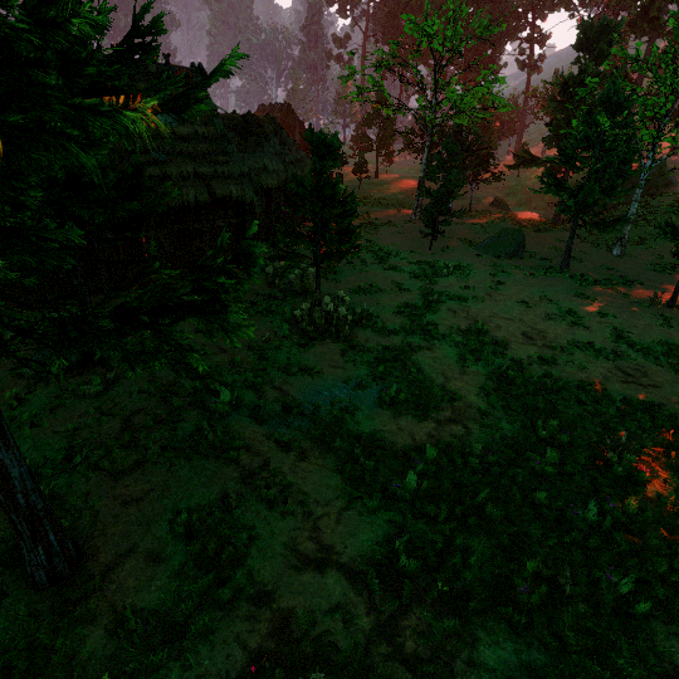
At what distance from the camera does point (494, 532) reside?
252 inches

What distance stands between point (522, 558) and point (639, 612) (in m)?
1.35

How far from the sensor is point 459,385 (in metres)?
10.9

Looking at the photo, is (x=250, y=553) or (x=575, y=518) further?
(x=575, y=518)

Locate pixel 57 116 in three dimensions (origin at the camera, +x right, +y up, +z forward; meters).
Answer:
(-1.35, 1.07, 1.91)

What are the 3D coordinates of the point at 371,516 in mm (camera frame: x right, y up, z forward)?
(507, -2735, 6367)

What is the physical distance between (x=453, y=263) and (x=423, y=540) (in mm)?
18011

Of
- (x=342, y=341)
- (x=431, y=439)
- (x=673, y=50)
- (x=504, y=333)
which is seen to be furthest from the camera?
(x=673, y=50)

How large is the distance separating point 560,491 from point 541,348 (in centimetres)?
641

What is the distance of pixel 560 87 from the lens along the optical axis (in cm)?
2922

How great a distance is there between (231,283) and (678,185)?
3763 centimetres

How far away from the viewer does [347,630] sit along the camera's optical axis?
4879 mm

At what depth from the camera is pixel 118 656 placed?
4.57 metres

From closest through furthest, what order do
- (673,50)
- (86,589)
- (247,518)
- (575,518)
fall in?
(86,589) → (247,518) → (575,518) → (673,50)

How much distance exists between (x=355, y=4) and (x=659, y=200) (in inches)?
2229

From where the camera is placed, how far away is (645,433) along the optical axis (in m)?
9.43

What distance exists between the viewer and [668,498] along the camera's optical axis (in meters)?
7.64

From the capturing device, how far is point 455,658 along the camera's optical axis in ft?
15.3

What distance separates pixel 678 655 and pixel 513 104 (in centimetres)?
7244

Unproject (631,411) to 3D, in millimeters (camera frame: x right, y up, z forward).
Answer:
(7486, -1824, 10240)

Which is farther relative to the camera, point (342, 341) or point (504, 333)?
point (504, 333)

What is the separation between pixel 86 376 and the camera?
31.5 feet

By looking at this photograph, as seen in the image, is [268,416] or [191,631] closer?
[191,631]
